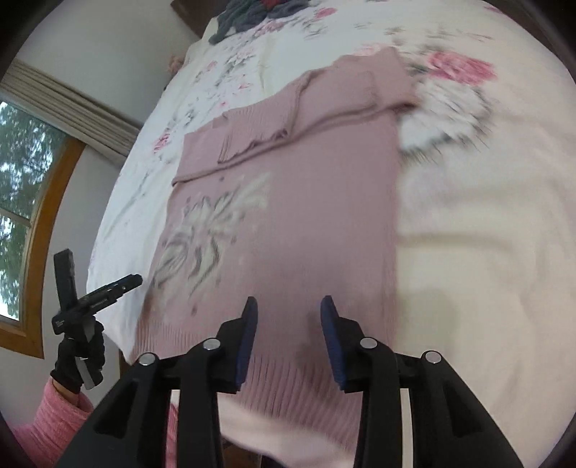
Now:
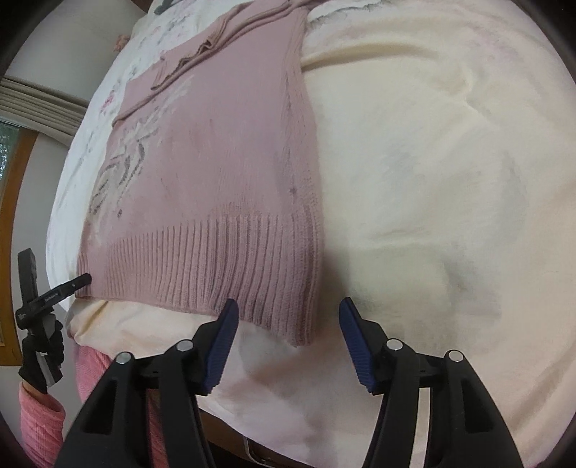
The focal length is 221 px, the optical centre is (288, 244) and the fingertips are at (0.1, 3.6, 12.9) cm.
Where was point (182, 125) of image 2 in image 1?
[266, 254]
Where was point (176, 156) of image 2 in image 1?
[261, 291]
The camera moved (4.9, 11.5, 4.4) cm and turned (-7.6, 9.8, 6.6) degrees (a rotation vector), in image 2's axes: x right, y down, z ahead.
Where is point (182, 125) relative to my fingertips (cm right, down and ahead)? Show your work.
Same point in image 1: (266, 254)
Lens distortion: too large to triangulate
Depth ≈ 19.5 cm
Right of the camera ≈ -11.6 cm
Down from the camera ≈ -13.0 cm
From the fingertips = (right, down, depth) − fingertips = (-11.6, -13.0, 19.5) − (0.1, 3.6, 12.9) = (-11.7, -16.6, 6.6) cm
Between the fingers? no
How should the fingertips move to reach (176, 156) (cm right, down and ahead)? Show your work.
Same point in image 1: (261, 291)
Lens distortion: too large to triangulate
Depth ≈ 18.9 cm
Right of the camera ≈ -11.3 cm
Down from the camera ≈ -8.9 cm
From the fingertips = (right, down, depth) − fingertips = (-11.3, -8.9, 18.9) − (0.1, 3.6, 12.9) = (-11.4, -12.5, 6.0) cm
Between the fingers? no
